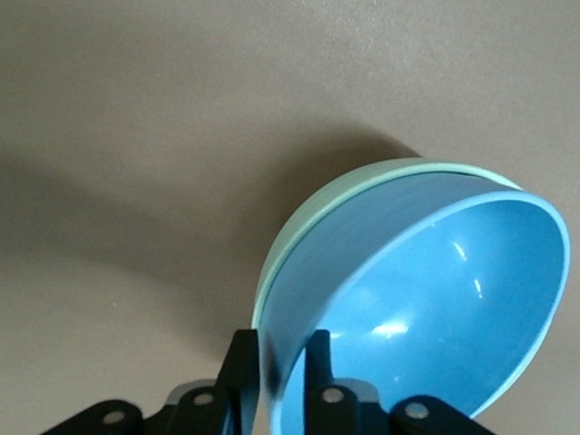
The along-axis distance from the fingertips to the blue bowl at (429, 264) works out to 7.7cm.
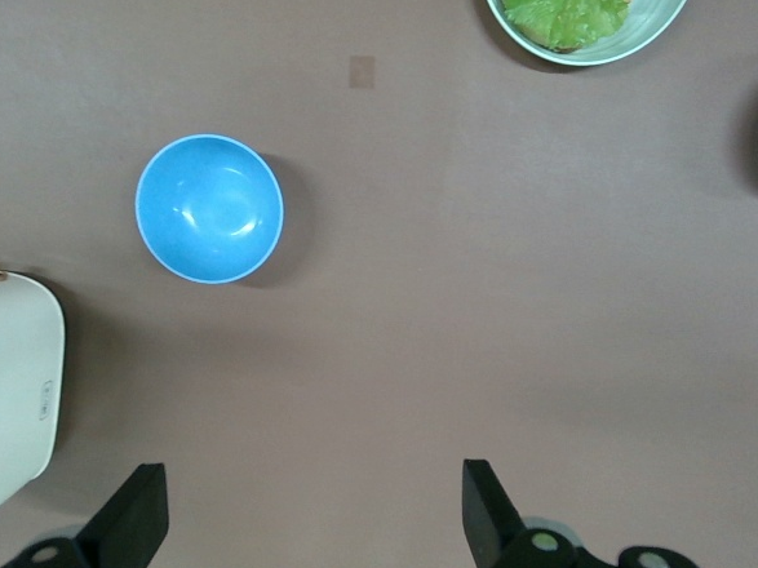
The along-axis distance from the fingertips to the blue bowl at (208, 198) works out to 34.0cm.
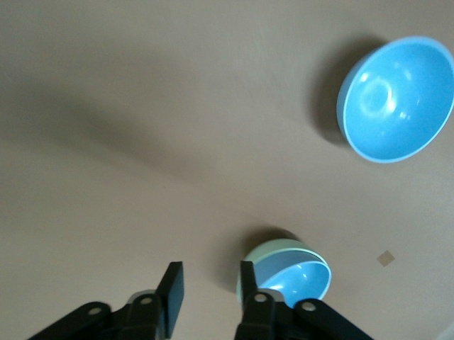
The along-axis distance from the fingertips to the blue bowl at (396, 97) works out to 18.1cm.
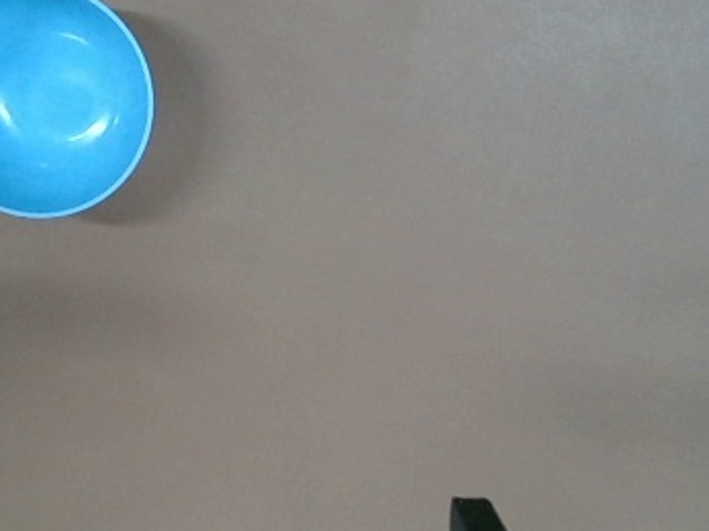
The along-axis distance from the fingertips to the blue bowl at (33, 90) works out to 33.5cm.
